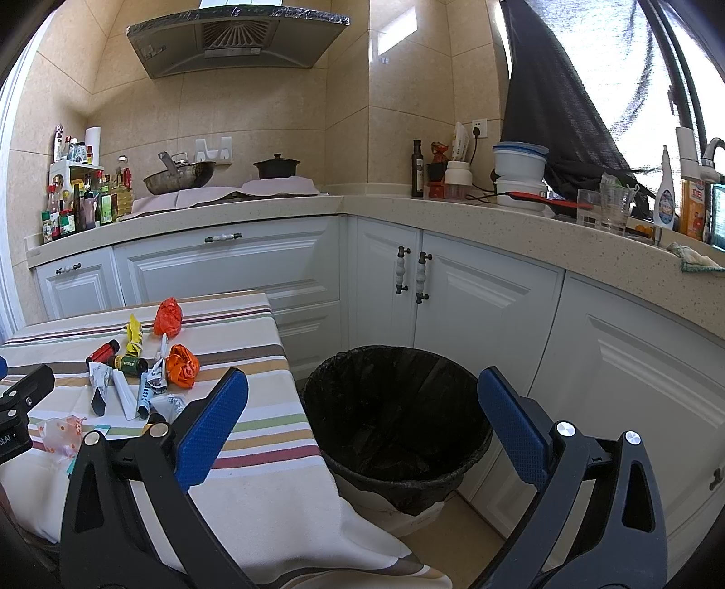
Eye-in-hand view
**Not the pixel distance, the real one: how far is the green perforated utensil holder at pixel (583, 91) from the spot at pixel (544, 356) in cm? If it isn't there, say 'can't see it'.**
can't see it

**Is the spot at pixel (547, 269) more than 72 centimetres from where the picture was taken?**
no

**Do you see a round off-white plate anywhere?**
no

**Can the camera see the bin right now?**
yes

